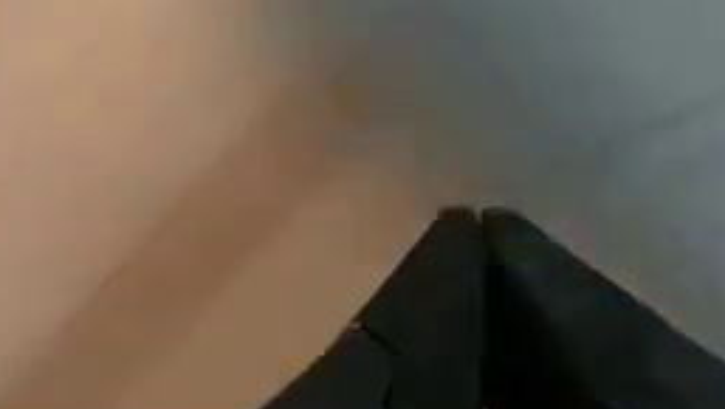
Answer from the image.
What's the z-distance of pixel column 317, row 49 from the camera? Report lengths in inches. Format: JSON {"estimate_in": 6.1}
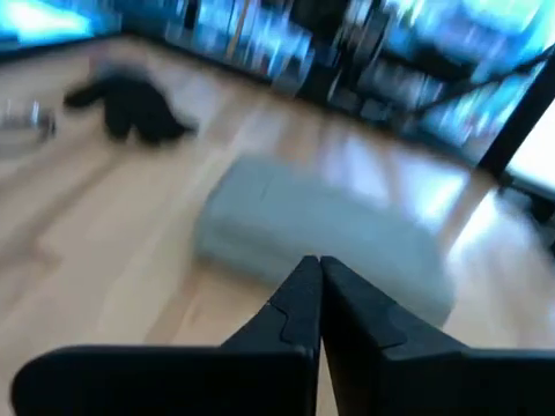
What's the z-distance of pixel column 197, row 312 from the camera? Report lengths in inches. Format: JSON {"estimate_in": 9.6}
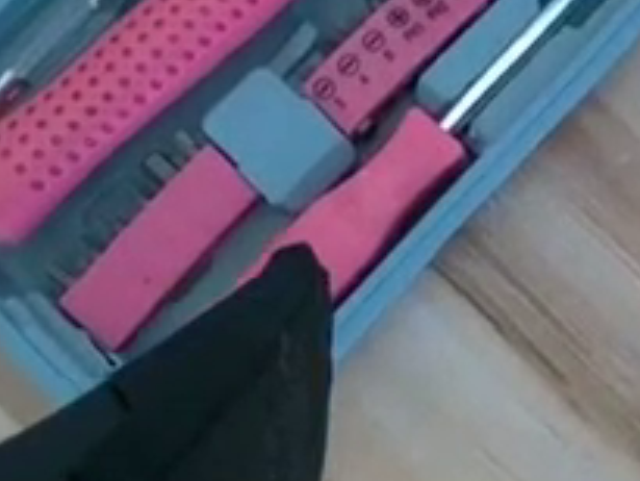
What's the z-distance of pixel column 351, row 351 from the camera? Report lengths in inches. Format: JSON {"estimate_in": 9.8}
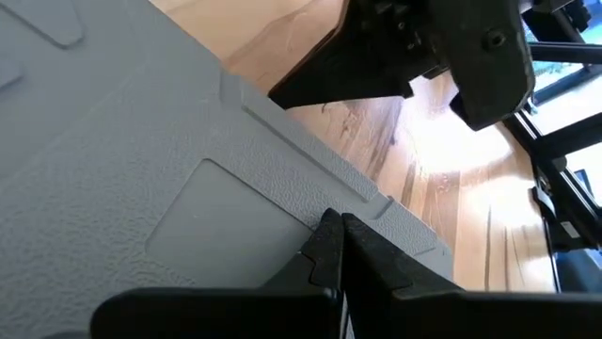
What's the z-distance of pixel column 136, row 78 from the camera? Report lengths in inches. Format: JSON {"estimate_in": 4.2}
